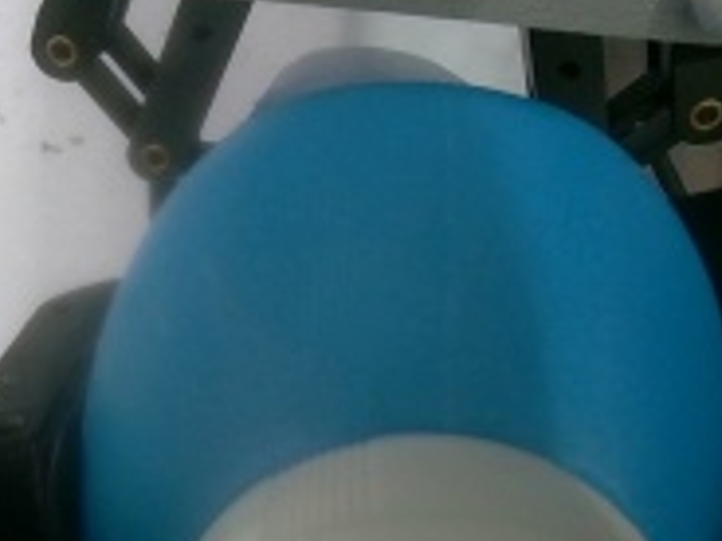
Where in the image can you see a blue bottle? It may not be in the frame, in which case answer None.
column 425, row 346

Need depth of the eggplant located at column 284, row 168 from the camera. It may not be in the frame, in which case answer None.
None

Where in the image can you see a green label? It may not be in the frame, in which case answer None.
None

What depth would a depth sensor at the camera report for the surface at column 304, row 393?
It's about 6.9 cm away.

